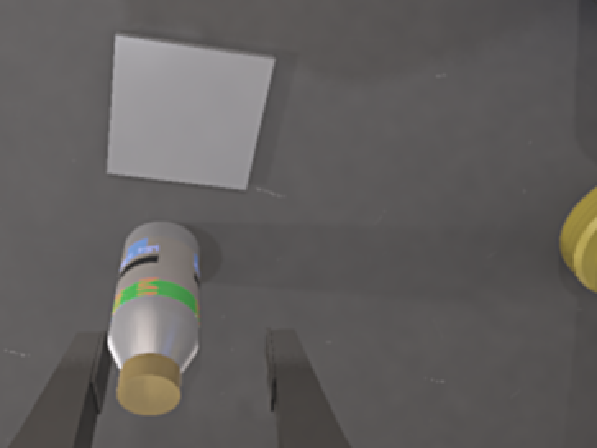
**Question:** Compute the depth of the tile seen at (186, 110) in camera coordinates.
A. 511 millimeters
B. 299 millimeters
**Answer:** B

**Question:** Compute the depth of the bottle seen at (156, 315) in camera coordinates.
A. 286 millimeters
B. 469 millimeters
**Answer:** A

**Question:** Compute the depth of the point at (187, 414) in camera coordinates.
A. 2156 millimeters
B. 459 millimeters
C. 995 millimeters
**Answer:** B

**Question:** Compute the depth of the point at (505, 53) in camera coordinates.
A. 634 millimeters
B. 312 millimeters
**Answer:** B

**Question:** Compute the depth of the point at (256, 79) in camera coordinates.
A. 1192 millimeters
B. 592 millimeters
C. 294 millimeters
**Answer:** C

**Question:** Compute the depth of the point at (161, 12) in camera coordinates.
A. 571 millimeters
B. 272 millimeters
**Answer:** B

